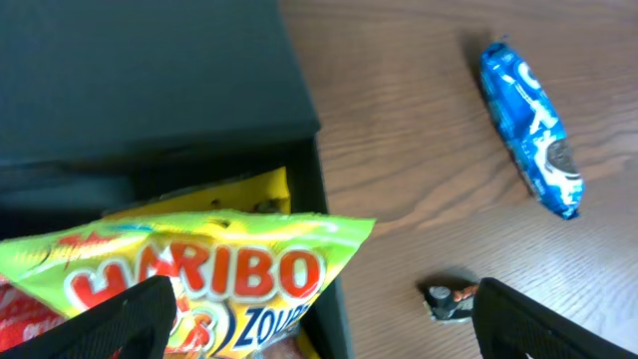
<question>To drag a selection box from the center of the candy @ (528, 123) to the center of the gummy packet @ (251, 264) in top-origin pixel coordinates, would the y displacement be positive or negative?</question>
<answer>positive</answer>
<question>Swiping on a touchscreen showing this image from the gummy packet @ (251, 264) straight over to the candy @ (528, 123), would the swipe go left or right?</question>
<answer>right</answer>
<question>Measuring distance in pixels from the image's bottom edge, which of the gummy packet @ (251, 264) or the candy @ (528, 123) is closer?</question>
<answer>the gummy packet</answer>
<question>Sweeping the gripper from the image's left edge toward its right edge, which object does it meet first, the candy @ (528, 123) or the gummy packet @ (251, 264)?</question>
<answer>the gummy packet</answer>
